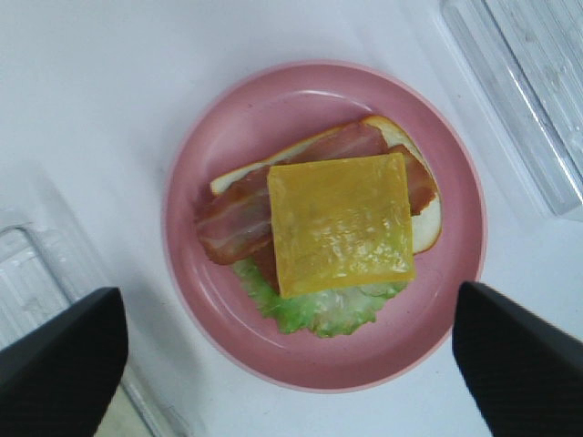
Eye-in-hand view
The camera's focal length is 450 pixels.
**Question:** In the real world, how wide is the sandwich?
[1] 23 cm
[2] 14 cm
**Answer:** 2

